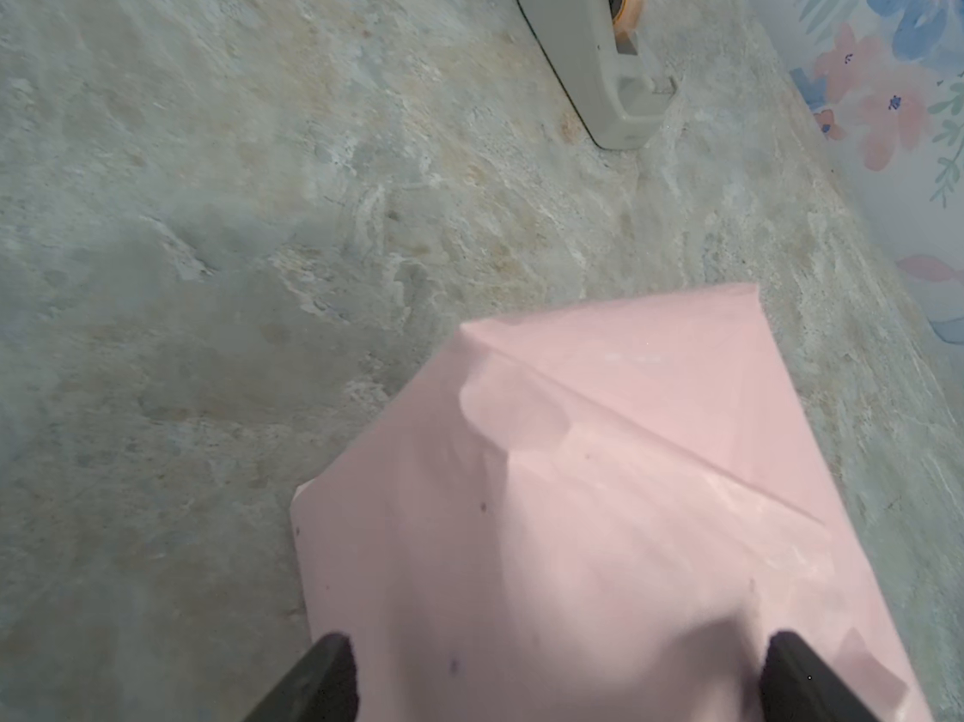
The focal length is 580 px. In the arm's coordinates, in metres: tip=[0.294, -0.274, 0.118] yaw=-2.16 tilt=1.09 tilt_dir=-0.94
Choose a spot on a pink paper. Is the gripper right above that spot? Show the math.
Pink paper: at (601, 482)
Spot straight below the gripper: (559, 664)
Error right in the picture ≈ -0.003 m
Error up in the picture ≈ 0.023 m
Picture right, in the arm's axes = (cos(yaw), sin(yaw)) = (cos(-2.16), sin(-2.16)) = (-0.556, -0.831)
Picture up, in the arm's axes = (-sin(yaw), cos(yaw)) = (0.831, -0.556)
Move = error right · picture right + error up · picture up = -0.003 · (-0.556, -0.831) + 0.023 · (0.831, -0.556) = (0.021, -0.010) m
Target = tip + move = (0.294, -0.274) + (0.021, -0.010) = (0.315, -0.284) m
Length of the move = √(0.021² + (-0.010)²) = 0.023 m
Lined up (within 0.02 m)? 0.023 ≥ 0.02, so no
